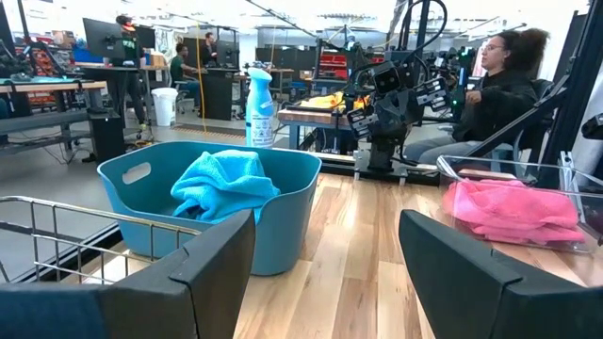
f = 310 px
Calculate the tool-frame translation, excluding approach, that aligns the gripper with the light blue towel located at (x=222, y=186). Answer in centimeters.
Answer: 11.5 cm left, then 9.7 cm down
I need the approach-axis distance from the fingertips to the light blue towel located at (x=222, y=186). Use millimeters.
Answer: approx. 268 mm
